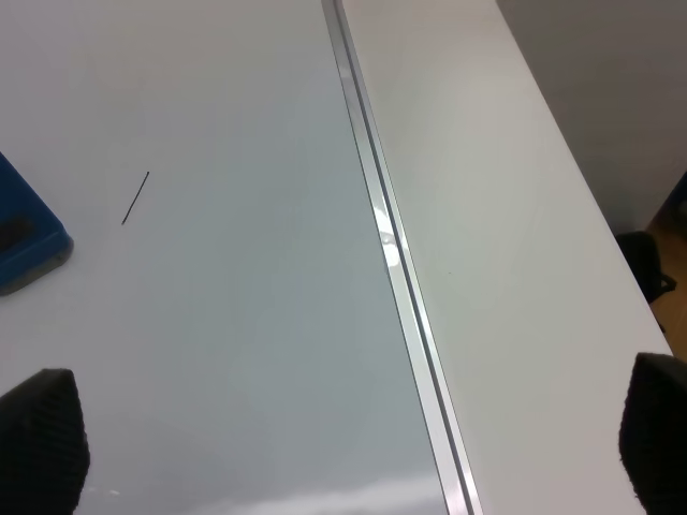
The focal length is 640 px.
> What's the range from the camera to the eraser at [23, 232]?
403 mm
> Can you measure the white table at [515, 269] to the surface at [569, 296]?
37 mm
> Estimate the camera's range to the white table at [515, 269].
426 mm
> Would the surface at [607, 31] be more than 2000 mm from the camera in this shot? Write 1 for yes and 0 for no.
0
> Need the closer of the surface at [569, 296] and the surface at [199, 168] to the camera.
The surface at [569, 296]
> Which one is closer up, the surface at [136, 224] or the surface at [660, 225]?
The surface at [136, 224]
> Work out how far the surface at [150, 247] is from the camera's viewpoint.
435 mm
